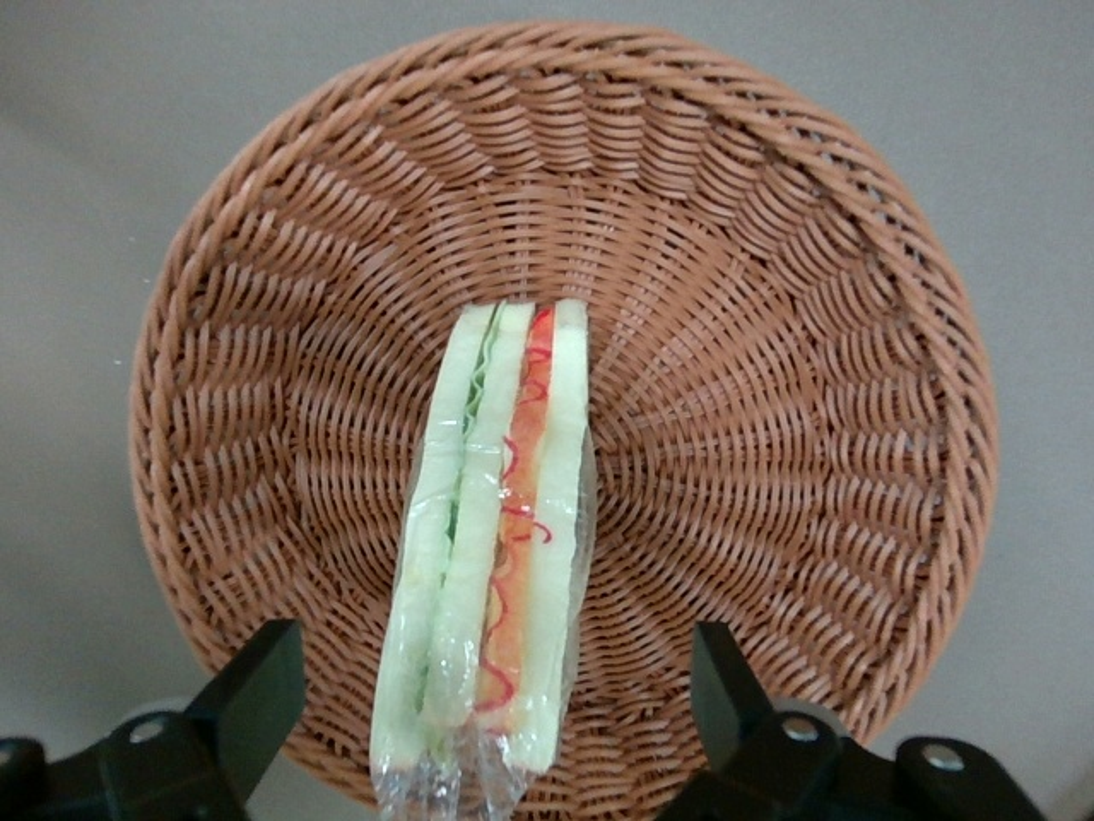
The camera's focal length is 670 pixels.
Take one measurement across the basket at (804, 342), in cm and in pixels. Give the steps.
Physical span ≈ 28.8 cm
Opposite edges: (130, 421), (995, 421)
Span in the image = 995 - 130 = 865 px
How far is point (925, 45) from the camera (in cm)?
23.6
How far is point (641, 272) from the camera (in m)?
0.247
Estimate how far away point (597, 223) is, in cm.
24.5
